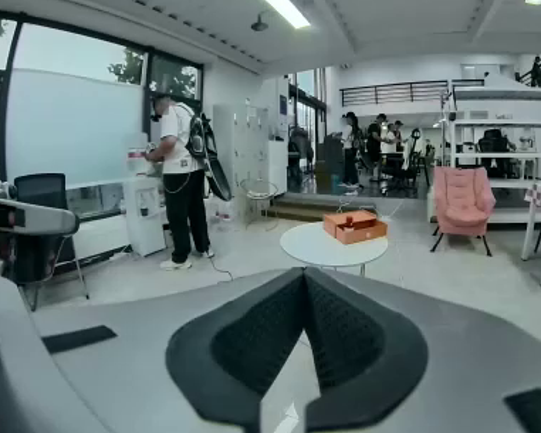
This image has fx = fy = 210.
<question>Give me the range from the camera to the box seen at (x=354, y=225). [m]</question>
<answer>~1.042 m</answer>
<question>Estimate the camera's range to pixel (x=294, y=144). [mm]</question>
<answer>~5185 mm</answer>
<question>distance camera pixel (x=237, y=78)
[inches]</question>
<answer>~135.7 in</answer>
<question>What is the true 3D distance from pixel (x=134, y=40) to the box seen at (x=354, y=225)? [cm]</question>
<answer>~342.8 cm</answer>
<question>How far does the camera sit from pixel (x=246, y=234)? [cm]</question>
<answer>~307.7 cm</answer>
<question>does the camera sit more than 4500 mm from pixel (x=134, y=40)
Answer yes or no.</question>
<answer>No</answer>
